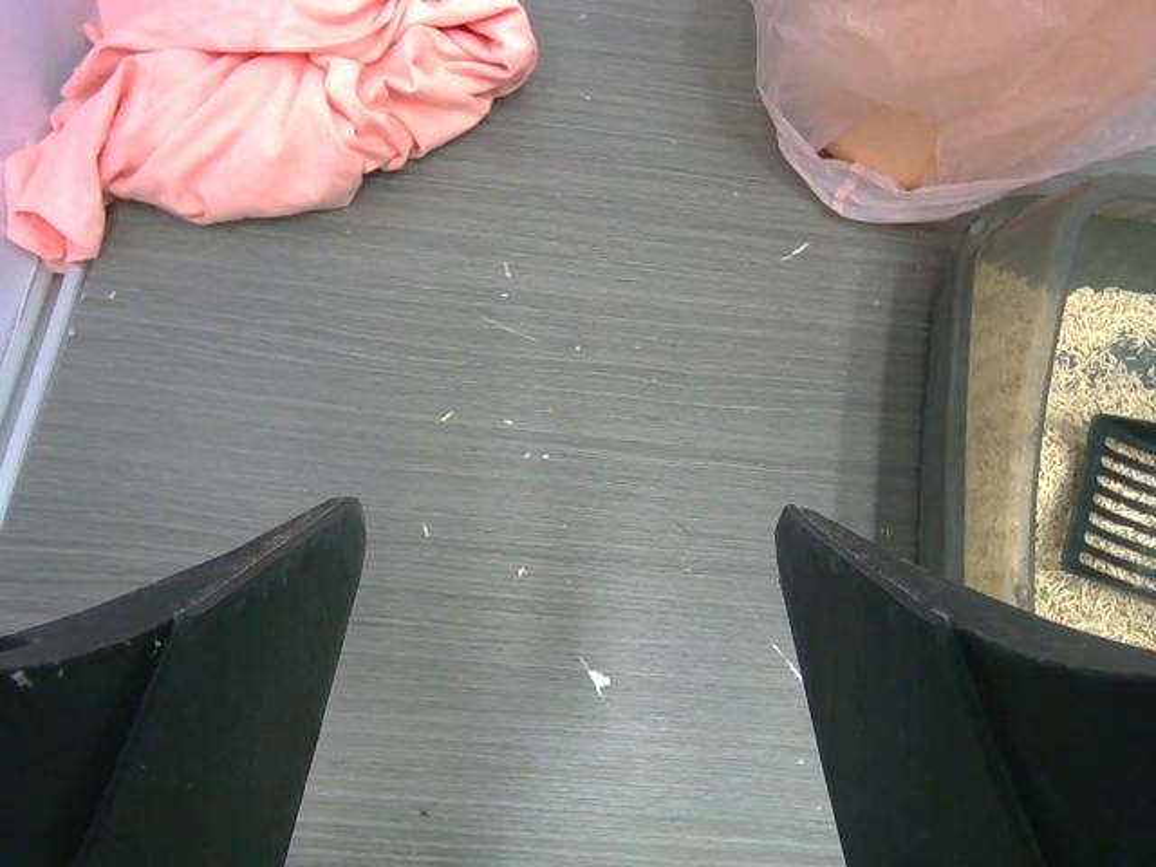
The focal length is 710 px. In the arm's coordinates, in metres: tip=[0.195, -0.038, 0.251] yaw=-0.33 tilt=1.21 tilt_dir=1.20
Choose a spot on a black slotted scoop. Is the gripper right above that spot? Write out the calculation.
Black slotted scoop: at (1109, 546)
Spot straight below the gripper: (530, 613)
Gap right in the image ~ 0.322 m
Gap up in the image ~ 0.037 m
Image right, in the arm's axes = (cos(yaw), sin(yaw)) = (cos(-0.33), sin(-0.33)) = (0.946, -0.324)
Image up, in the arm's axes = (-sin(yaw), cos(yaw)) = (0.324, 0.946)
Move = gap right * image right + gap up * image up = 0.322 * (0.946, -0.324) + 0.037 * (0.324, 0.946) = (0.317, -0.069) m
Goal = tip + move = (0.195, -0.038) + (0.317, -0.069) = (0.512, -0.107) m
Distance to move = sqrt(0.317**2 + (-0.069)**2) = 0.324 m
Lined up (within 0.02 m)? 0.324 >= 0.02, so no
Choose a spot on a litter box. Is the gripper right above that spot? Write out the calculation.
Litter box: at (1030, 253)
Spot straight below the gripper: (530, 613)
Gap right in the image ~ 0.243 m
Gap up in the image ~ 0.169 m
Image right, in the arm's axes = (cos(yaw), sin(yaw)) = (cos(-0.33), sin(-0.33)) = (0.946, -0.324)
Image up, in the arm's axes = (-sin(yaw), cos(yaw)) = (0.324, 0.946)
Move = gap right * image right + gap up * image up = 0.243 * (0.946, -0.324) + 0.169 * (0.324, 0.946) = (0.285, 0.081) m
Goal = tip + move = (0.195, -0.038) + (0.285, 0.081) = (0.480, 0.043) m
Distance to move = sqrt(0.285**2 + 0.081**2) = 0.296 m
Lined up (within 0.02 m)? 0.296 >= 0.02, so no
